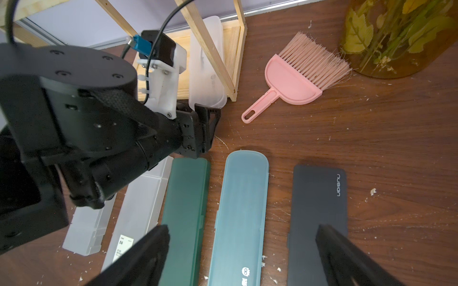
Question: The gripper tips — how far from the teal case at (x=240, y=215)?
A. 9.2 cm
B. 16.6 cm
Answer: B. 16.6 cm

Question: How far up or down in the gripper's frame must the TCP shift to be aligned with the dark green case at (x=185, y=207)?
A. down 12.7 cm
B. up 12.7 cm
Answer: A. down 12.7 cm

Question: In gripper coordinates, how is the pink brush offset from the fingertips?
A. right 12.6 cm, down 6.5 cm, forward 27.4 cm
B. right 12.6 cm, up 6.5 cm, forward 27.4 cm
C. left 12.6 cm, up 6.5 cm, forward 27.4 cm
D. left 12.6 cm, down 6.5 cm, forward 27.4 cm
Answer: B. right 12.6 cm, up 6.5 cm, forward 27.4 cm

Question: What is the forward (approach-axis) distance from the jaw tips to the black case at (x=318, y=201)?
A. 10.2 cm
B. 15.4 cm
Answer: A. 10.2 cm

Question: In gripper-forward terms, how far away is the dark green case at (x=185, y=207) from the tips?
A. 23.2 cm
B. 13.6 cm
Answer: B. 13.6 cm

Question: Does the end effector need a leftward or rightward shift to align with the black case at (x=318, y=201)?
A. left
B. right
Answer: B. right

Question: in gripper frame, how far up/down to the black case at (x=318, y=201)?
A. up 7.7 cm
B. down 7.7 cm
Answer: B. down 7.7 cm

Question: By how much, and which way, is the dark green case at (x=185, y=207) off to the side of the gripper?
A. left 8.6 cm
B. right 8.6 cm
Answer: A. left 8.6 cm

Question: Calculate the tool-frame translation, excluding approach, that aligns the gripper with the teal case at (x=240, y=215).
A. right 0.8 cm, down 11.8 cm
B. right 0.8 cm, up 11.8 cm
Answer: A. right 0.8 cm, down 11.8 cm

